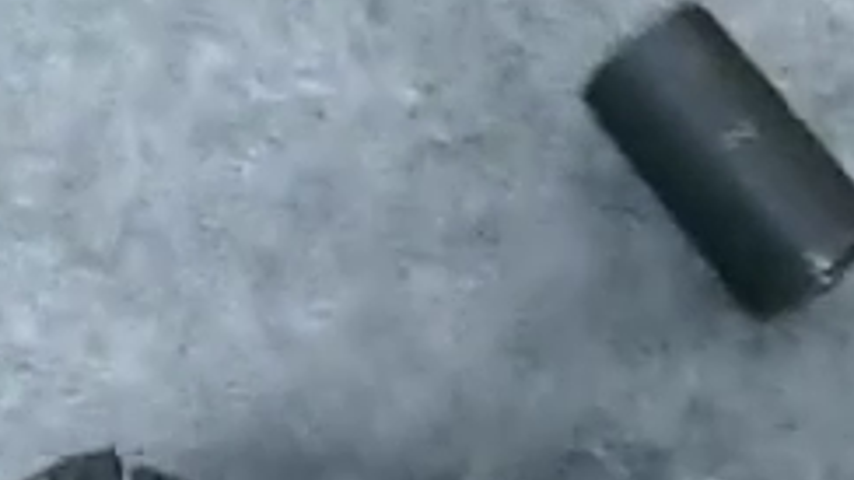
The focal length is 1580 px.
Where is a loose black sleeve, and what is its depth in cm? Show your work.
Position in the image: (733, 159)
Endpoints: (625, 39), (833, 285)
Apparent size = sqrt((833 - 625)^2 + (285 - 39)^2) = 322 px
Physical size ≈ 3.6 cm
Distance = focal length * physical size / apparent size = 1580 * 3.6 / 322 = 17.7 cm
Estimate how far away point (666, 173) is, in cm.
18.1
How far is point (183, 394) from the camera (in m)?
0.179
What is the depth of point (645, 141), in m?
0.182
